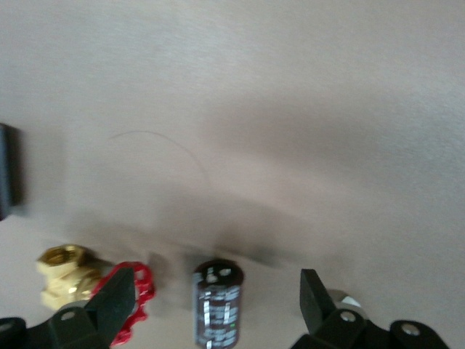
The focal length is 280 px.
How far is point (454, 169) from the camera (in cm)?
14.0
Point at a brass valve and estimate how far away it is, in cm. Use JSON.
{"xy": [66, 279], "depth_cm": 17.3}
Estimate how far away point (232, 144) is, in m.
0.155
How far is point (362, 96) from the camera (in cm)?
13.7
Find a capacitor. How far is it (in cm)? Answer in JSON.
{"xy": [216, 307], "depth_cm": 15.4}
